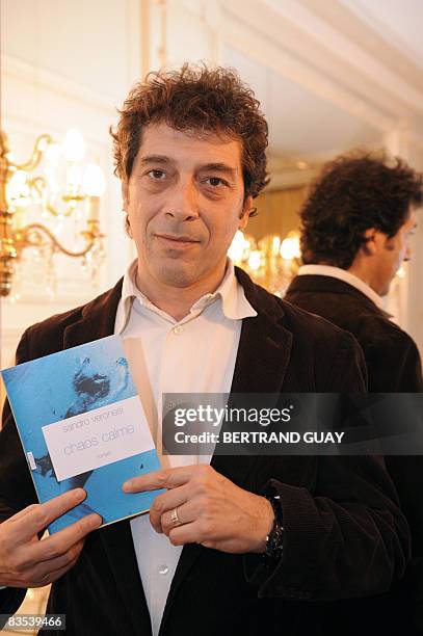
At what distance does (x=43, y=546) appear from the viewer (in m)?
0.83

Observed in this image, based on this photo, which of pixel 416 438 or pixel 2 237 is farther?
pixel 2 237

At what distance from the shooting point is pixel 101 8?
7.97ft

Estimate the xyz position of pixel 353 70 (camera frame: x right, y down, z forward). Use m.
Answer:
(0.82, -1.42, 3.73)

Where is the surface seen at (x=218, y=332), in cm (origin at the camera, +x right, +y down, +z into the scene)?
(1, 2, 104)

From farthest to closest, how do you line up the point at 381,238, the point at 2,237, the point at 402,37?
the point at 402,37
the point at 2,237
the point at 381,238

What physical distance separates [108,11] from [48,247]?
0.99 metres

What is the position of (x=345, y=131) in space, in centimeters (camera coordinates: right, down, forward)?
(84, -116, 406)

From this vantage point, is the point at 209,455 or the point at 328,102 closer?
the point at 209,455

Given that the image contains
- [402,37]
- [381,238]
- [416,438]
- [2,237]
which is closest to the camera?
[416,438]

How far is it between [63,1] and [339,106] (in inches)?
81.1

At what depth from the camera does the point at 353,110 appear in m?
4.01

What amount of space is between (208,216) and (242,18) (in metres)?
2.33

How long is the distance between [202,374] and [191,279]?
0.15m

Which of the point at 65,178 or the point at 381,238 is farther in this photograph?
the point at 65,178

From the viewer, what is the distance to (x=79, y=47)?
92.9 inches

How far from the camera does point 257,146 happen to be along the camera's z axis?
1073 millimetres

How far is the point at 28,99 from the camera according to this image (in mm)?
2172

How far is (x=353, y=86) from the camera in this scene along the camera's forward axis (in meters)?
3.84

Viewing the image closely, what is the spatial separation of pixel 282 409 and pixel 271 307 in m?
0.18

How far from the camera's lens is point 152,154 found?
98 cm

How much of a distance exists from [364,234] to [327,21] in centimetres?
225

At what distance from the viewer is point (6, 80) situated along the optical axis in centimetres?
209
